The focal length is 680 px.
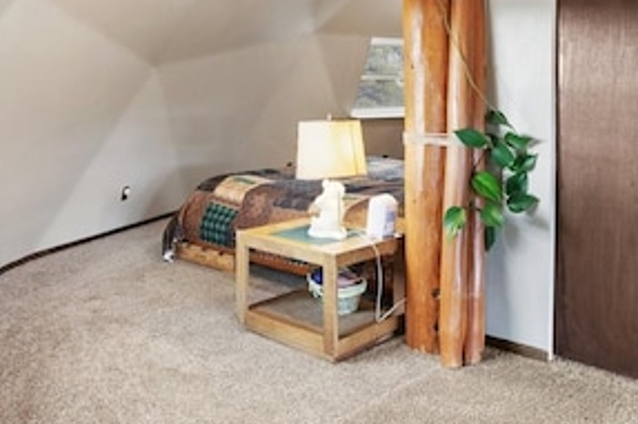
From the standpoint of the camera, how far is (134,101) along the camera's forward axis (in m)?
4.85

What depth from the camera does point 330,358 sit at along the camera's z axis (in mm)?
3048

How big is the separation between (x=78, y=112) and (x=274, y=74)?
2.23 meters

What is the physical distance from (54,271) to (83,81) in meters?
1.23

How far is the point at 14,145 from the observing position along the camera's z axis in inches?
148

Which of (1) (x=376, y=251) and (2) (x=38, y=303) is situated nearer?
(1) (x=376, y=251)

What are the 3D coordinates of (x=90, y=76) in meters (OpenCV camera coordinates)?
(-1.39, -0.83, 4.08)

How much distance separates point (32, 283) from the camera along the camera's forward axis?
4.17 metres

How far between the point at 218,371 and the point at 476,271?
1.17 meters

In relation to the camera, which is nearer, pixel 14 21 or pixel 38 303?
pixel 14 21

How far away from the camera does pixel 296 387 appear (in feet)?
9.24

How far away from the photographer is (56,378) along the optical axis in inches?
114

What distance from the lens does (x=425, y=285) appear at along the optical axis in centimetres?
312

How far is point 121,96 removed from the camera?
4.63 meters

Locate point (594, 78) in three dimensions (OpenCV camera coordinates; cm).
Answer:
(114, -55, 276)

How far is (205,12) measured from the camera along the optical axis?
458 centimetres

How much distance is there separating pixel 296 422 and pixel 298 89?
4417 mm

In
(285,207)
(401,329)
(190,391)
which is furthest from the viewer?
(285,207)

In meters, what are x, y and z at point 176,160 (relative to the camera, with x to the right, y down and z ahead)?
(-1.21, -0.45, 5.78)

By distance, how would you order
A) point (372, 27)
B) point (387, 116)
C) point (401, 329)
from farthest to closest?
point (387, 116)
point (372, 27)
point (401, 329)

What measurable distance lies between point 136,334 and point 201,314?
38cm

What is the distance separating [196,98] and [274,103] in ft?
3.46
